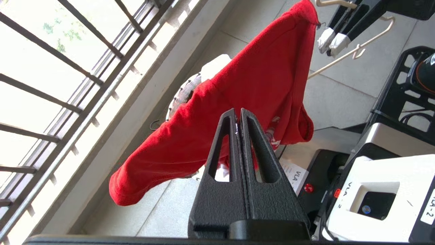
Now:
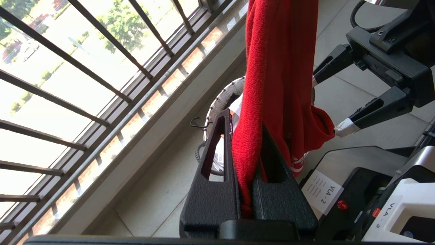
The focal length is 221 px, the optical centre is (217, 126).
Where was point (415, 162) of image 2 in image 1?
[366, 140]
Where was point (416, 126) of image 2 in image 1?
[366, 102]
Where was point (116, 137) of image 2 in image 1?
[71, 152]
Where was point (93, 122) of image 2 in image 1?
[40, 141]
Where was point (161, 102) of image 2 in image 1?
[117, 109]
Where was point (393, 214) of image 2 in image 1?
[351, 193]
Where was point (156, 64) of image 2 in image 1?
[104, 68]
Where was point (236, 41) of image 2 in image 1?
[190, 35]
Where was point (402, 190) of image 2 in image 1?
[357, 168]
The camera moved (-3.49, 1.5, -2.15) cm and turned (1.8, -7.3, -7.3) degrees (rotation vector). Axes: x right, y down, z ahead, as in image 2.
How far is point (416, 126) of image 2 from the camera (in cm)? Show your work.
In image 1: (366, 102)
Lens distortion: small
Without the rotation = (366, 102) rotated by (-1.8, 7.3, 7.3) degrees = (412, 130)
Shift in x = 412 - 416 = -4 px, too small to triangulate
Depth ≈ 88.9 cm
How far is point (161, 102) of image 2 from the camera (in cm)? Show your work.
In image 1: (117, 109)
Lens distortion: small
Without the rotation = (117, 109) rotated by (-1.8, 7.3, 7.3) degrees = (152, 106)
Shift in x = 152 - 161 = -9 px, too small to triangulate
Depth ≈ 91.6 cm
